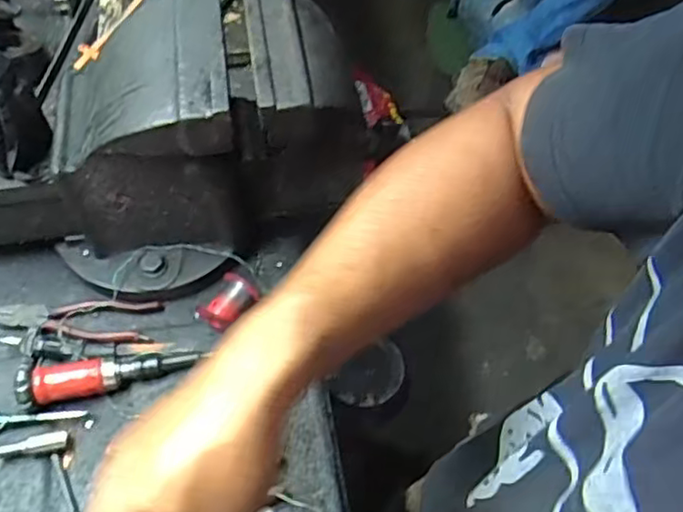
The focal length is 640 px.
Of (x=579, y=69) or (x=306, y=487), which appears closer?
(x=579, y=69)

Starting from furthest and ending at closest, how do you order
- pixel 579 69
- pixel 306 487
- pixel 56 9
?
pixel 56 9, pixel 306 487, pixel 579 69

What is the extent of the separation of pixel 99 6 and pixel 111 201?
0.525 meters

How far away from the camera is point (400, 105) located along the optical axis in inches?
87.59

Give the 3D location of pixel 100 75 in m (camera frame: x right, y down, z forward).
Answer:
(-0.252, -0.188, 0.667)

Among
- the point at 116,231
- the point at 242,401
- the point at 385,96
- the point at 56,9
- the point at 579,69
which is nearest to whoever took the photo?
the point at 242,401

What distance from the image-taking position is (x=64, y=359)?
28.08 inches

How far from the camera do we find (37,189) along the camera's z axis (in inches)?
26.37

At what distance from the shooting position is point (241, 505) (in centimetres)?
30.0

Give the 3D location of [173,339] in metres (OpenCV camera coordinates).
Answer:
(-0.196, 0.097, 0.742)

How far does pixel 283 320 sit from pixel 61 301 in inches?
20.76

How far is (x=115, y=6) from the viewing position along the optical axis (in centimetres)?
102.8

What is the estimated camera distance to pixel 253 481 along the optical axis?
302 millimetres

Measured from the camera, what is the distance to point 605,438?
301mm

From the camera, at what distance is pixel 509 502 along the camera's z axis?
0.355 meters

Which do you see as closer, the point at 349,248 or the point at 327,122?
the point at 349,248

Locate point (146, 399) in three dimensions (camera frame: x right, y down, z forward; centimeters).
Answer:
(-21.5, 15.9, 70.4)

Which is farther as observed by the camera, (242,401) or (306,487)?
(306,487)

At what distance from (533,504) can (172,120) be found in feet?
1.395

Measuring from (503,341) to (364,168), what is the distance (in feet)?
3.625

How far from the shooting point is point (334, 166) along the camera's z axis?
0.752 metres

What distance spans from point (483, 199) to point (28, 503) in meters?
0.552

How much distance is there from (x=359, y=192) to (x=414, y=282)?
0.064m
